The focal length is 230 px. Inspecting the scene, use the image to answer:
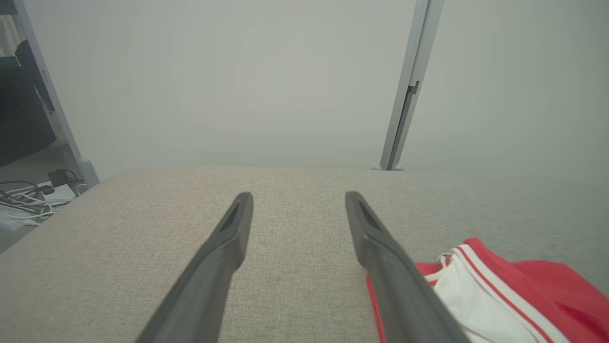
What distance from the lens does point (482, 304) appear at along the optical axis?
6.63 inches

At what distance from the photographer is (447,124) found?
711 millimetres

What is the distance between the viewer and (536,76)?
2.125 ft

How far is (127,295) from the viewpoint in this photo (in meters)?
0.20

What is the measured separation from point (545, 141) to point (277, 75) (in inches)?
35.75

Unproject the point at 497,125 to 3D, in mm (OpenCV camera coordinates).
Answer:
(612, -183, 714)

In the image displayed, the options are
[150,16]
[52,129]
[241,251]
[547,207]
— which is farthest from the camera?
[52,129]

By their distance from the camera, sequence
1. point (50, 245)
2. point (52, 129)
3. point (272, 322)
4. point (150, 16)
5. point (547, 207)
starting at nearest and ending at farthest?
point (272, 322) < point (50, 245) < point (547, 207) < point (150, 16) < point (52, 129)

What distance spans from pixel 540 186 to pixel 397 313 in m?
0.55

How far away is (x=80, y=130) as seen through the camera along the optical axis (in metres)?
0.66

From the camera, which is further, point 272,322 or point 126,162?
point 126,162

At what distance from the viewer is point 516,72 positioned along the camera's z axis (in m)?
0.64

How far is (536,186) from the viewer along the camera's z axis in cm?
41.3

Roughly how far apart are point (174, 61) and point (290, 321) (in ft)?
2.21

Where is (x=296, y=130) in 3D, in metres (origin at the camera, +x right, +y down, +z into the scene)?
(-0.024, -0.157, 0.696)

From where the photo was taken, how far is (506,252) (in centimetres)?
26.5

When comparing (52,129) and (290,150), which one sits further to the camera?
(52,129)

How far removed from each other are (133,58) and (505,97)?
3.466 feet

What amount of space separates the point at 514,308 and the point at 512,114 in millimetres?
790

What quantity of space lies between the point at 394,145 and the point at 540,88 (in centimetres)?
46.3

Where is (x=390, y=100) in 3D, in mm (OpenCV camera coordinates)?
(248, -238, 667)

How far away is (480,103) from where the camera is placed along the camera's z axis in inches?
26.84

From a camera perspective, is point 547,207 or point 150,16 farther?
point 150,16
